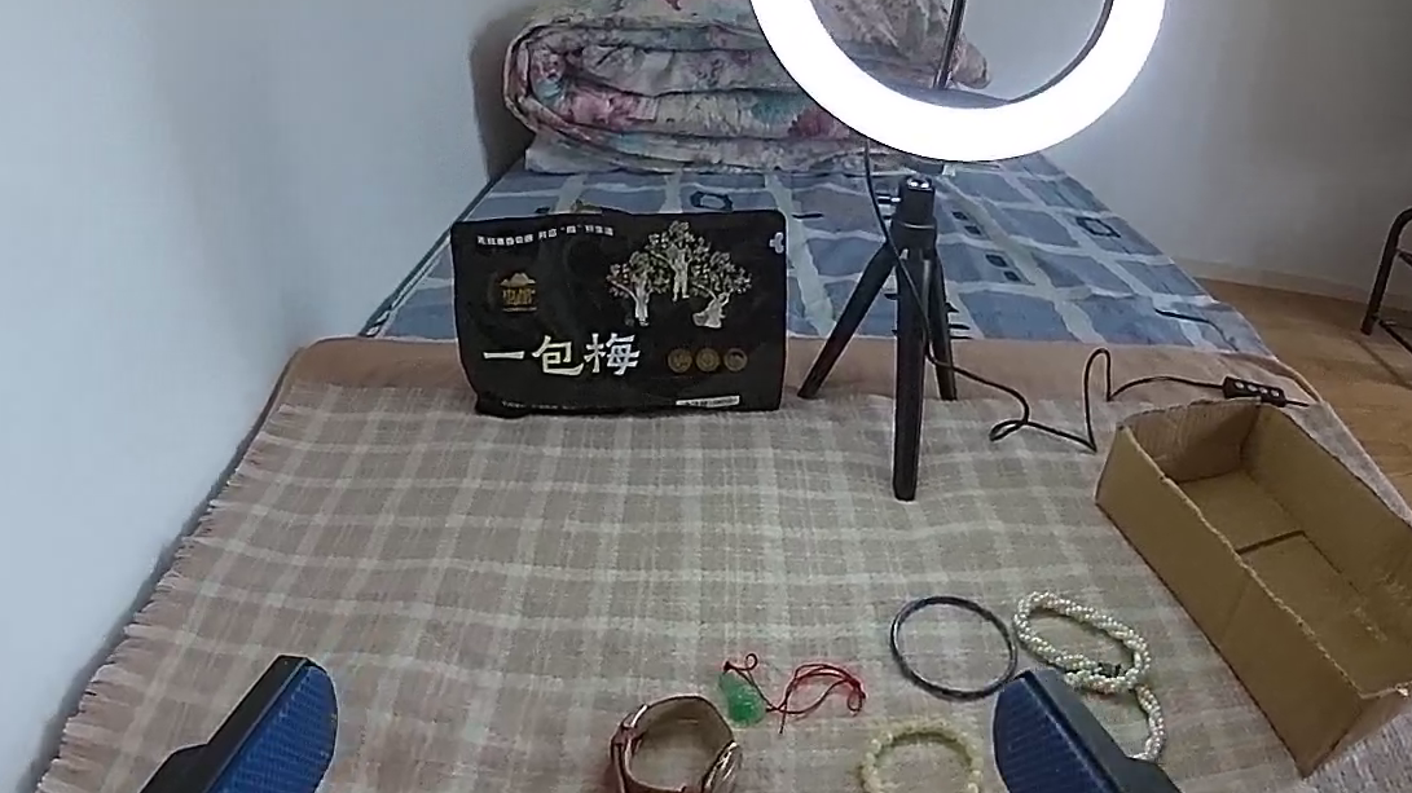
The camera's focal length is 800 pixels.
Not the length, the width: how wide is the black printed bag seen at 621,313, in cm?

14.5 cm.

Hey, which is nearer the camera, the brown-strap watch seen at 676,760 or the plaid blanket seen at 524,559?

The brown-strap watch.

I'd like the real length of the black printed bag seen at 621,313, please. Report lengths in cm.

23.4 cm.

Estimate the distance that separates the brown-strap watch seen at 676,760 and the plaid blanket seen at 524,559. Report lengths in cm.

16.2 cm.

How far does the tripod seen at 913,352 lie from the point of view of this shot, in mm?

497 mm.

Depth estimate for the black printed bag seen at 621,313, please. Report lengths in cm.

55.5 cm.

